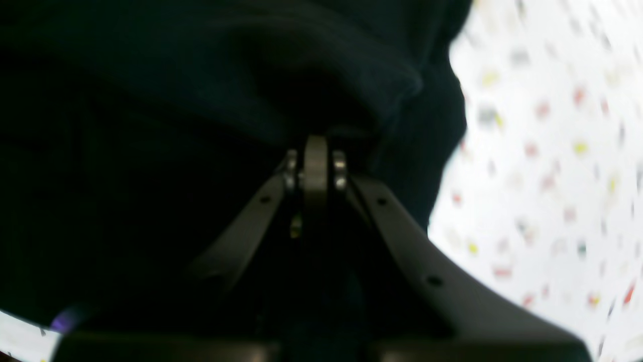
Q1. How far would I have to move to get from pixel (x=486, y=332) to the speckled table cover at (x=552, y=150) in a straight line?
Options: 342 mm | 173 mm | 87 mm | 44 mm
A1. 173 mm

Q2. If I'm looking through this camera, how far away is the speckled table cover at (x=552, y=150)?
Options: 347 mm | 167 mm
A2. 167 mm

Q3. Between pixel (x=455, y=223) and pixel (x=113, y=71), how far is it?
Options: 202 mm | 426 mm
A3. 202 mm

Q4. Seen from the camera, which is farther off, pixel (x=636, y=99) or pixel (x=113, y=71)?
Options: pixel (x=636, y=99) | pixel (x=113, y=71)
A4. pixel (x=636, y=99)

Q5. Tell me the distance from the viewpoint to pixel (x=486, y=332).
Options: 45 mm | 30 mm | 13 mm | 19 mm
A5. 45 mm

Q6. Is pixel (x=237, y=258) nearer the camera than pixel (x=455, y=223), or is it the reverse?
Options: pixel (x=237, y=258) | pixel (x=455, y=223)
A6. pixel (x=237, y=258)

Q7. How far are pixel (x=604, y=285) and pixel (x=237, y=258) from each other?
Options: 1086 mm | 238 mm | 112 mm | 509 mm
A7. 238 mm

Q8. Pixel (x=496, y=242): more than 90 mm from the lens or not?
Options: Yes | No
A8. Yes

